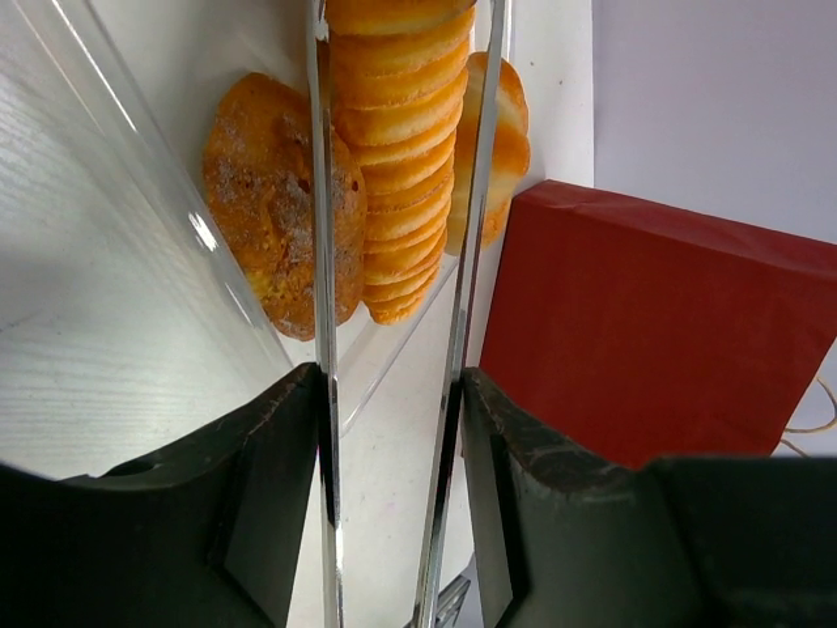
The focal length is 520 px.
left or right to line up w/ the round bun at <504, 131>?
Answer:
right
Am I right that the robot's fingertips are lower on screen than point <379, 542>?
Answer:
no
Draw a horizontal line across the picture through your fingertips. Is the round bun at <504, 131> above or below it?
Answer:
above
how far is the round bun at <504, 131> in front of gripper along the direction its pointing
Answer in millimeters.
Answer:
144 millimeters
